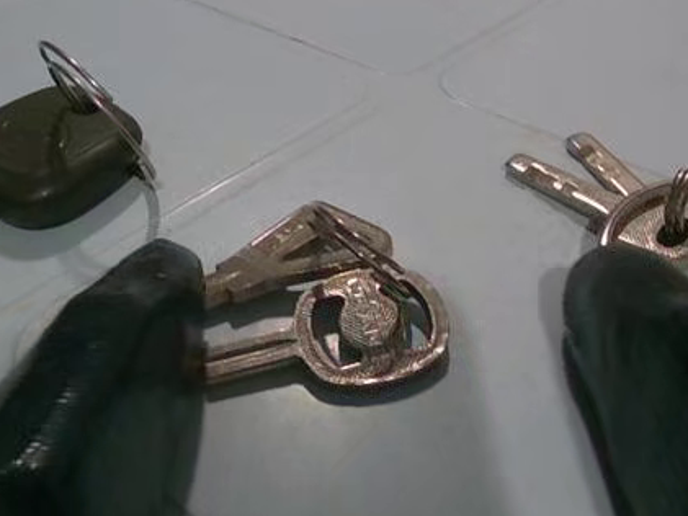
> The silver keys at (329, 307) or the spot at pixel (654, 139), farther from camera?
the spot at pixel (654, 139)
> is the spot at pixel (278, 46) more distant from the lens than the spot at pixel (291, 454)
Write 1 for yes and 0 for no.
1
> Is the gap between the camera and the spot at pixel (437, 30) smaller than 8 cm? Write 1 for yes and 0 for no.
0
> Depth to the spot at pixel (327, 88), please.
roughly 16.3 cm
